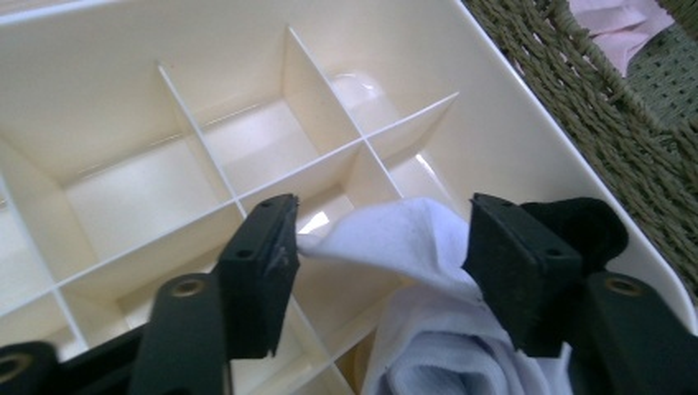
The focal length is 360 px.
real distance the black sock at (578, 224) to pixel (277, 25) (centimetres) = 14.7
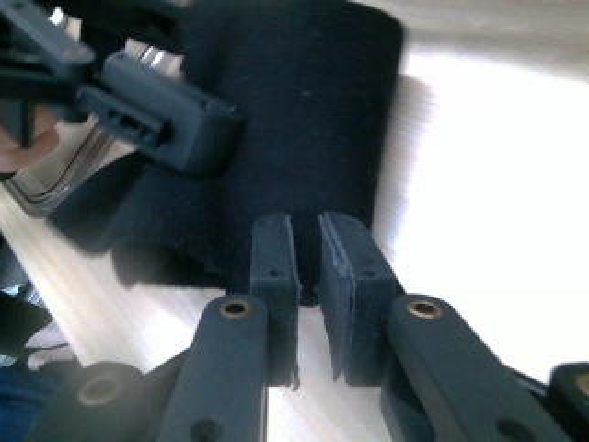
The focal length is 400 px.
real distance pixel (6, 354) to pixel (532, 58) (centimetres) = 54.5
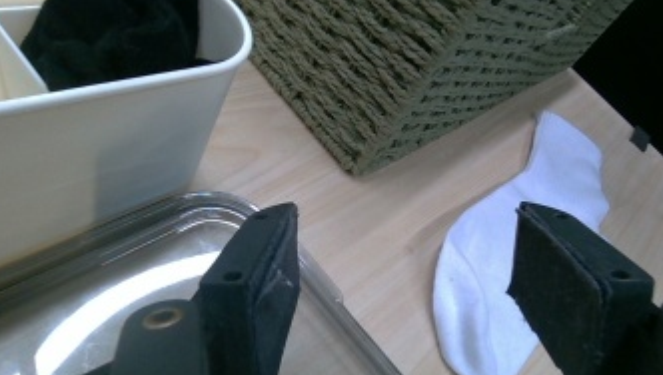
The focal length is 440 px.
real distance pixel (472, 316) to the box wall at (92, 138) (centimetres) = 17.2
